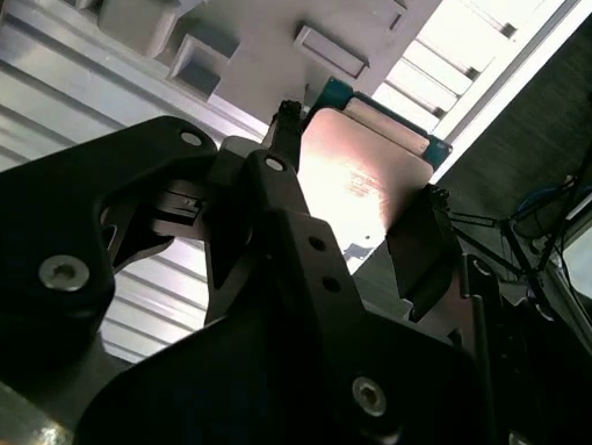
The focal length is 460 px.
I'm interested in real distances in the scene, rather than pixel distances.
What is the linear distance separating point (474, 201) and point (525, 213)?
158 mm

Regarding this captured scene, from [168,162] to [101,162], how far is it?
0.01 m

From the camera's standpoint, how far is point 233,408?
0.06 m

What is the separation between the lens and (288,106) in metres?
0.14

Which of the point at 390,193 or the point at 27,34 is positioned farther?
the point at 27,34

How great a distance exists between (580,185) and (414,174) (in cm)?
132.0

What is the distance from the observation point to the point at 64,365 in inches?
2.56

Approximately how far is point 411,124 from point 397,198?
2.4cm

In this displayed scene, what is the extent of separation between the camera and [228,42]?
0.34 metres

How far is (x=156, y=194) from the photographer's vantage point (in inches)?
3.96

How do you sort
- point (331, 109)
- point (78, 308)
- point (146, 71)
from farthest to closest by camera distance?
1. point (146, 71)
2. point (331, 109)
3. point (78, 308)

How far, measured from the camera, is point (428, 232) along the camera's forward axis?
13.3 centimetres

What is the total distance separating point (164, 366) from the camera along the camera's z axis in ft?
0.21

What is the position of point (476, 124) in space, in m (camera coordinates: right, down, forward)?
(0.151, -0.081, 0.373)

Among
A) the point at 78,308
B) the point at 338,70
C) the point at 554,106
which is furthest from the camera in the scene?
the point at 554,106

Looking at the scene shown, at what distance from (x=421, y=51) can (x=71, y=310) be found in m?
0.34

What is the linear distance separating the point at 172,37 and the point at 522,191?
129.7cm

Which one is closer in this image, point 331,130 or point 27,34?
point 331,130

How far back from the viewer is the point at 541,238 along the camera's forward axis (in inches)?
54.58

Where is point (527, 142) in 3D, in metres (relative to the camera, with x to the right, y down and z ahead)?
(0.668, -0.231, 1.281)

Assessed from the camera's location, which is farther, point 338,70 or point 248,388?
point 338,70

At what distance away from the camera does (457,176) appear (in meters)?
1.36

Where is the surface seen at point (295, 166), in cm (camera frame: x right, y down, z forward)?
(0.0, -1.4, 11.6)
